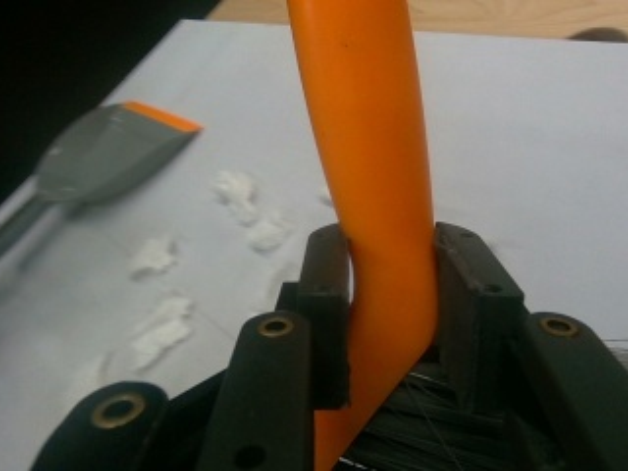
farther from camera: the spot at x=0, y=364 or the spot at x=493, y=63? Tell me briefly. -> The spot at x=0, y=364 is more distant.
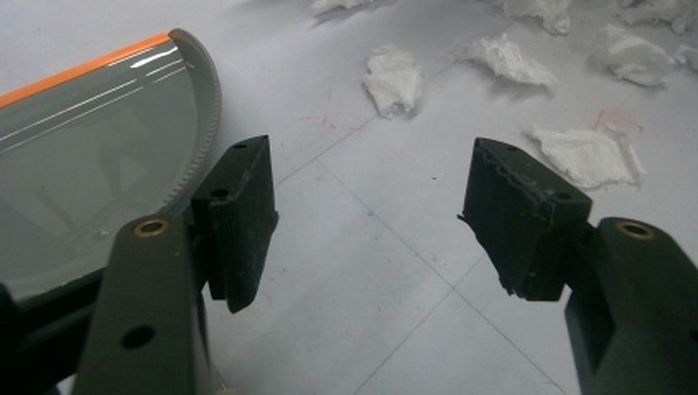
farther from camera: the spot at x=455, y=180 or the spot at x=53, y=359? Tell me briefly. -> The spot at x=455, y=180 is more distant.
